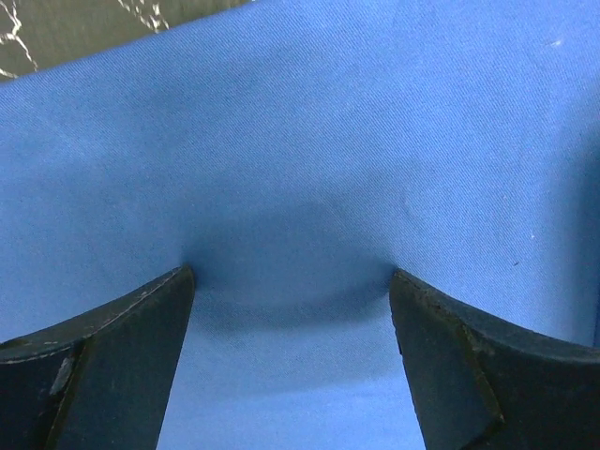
1. I want to know the distance between the gripper fingertips and the blue fabric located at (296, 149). A rough figure will do.
Approximately 5 cm.
